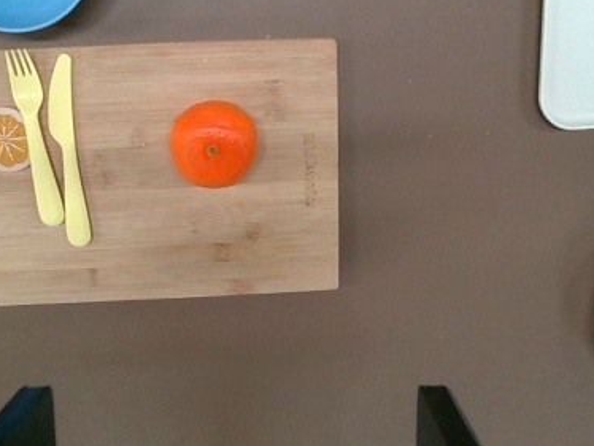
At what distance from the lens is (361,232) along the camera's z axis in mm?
599

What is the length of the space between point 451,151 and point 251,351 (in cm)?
27.7

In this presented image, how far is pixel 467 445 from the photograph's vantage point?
0.410 ft

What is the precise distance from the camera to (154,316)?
0.61m

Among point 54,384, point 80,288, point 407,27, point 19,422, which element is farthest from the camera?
point 54,384

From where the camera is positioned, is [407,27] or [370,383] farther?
[370,383]

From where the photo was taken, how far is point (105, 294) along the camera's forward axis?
583 millimetres

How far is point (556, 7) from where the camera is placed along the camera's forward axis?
54.2cm

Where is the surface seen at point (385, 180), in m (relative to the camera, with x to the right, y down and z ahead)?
(0.083, -0.041, 0.584)

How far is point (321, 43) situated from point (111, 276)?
0.29 m

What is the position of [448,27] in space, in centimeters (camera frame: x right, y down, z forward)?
(13.6, -17.6, 54.3)

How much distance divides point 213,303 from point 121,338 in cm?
9.8

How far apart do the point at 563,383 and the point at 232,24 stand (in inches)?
19.79

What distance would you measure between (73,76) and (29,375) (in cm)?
30.3

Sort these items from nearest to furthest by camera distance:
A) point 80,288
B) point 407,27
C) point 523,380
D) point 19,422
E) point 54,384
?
point 19,422 < point 407,27 < point 80,288 < point 54,384 < point 523,380

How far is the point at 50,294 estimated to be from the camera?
578 mm

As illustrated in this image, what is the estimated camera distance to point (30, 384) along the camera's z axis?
61.8 cm

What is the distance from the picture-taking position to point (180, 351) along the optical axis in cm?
62.1

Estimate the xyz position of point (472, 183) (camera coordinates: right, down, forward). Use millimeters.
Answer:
(167, -39, 593)

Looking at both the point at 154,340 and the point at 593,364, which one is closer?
the point at 154,340

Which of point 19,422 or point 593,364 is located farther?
point 593,364

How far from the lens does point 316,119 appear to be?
54.6 cm

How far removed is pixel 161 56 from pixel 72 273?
219 mm
